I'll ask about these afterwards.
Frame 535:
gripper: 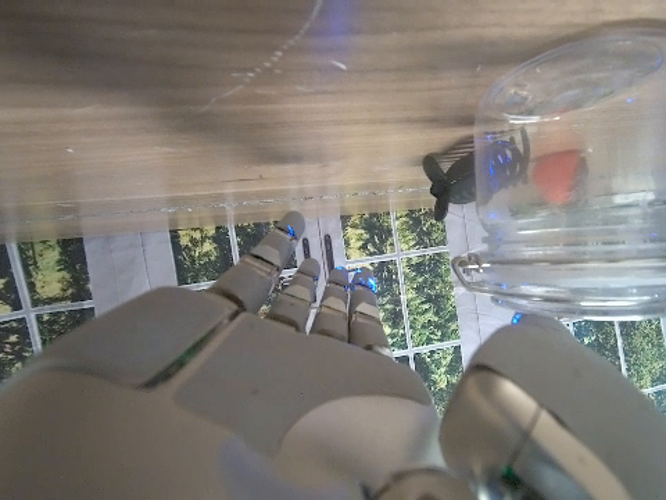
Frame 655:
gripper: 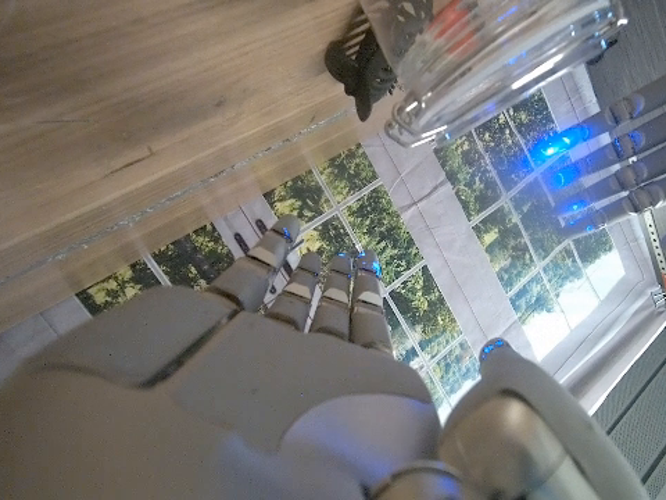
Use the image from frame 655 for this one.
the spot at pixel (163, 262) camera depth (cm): 58.4
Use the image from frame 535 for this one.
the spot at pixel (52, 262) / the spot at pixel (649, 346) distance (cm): 131.1
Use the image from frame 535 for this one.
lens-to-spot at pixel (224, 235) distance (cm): 65.5
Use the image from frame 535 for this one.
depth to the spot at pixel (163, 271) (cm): 65.9
